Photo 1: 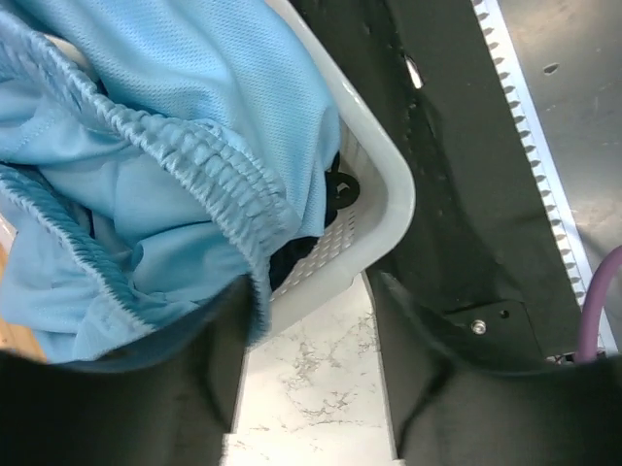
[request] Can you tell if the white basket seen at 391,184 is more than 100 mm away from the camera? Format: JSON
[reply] {"estimate": true}
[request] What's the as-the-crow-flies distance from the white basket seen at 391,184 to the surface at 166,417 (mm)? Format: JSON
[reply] {"estimate_mm": 161}
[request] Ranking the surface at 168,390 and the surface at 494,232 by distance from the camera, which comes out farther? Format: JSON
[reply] {"estimate": "surface at 494,232"}
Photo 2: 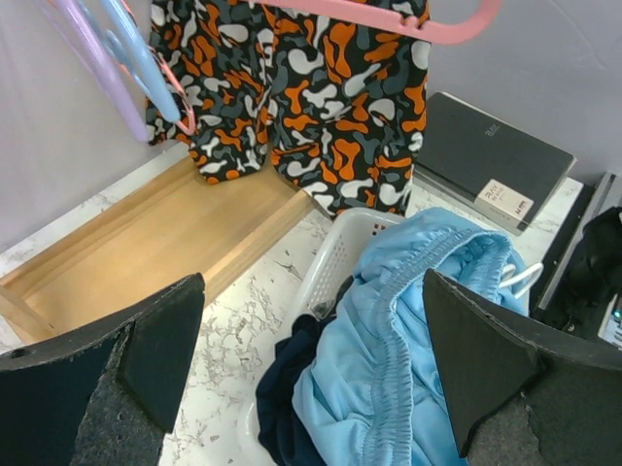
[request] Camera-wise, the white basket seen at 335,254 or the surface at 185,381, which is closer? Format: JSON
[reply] {"estimate": "surface at 185,381"}
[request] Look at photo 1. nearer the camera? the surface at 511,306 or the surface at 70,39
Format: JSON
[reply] {"estimate": "surface at 70,39"}
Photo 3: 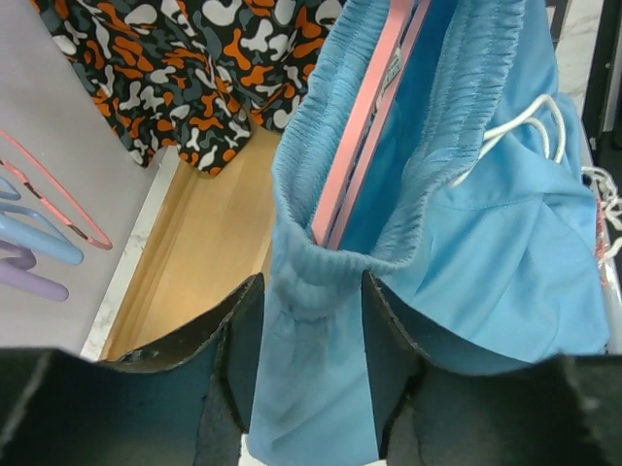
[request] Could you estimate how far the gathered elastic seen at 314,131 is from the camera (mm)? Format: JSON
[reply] {"estimate_mm": 166}
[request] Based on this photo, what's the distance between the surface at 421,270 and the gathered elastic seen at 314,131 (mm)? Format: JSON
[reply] {"estimate_mm": 211}
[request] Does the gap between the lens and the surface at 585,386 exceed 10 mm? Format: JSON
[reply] {"estimate": true}
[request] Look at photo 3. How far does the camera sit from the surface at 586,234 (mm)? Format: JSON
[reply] {"estimate_mm": 318}
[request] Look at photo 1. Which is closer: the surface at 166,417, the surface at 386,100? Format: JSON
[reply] {"estimate": "surface at 166,417"}
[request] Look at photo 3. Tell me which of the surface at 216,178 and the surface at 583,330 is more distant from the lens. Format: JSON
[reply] {"estimate": "surface at 216,178"}
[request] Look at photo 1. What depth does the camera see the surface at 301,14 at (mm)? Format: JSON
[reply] {"estimate_mm": 294}
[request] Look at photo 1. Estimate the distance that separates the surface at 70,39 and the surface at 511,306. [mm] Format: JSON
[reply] {"estimate_mm": 301}
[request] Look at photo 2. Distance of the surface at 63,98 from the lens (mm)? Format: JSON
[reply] {"estimate_mm": 597}
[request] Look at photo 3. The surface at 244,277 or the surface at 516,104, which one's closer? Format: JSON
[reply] {"estimate": "surface at 516,104"}
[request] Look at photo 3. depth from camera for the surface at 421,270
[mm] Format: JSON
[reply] {"estimate_mm": 338}
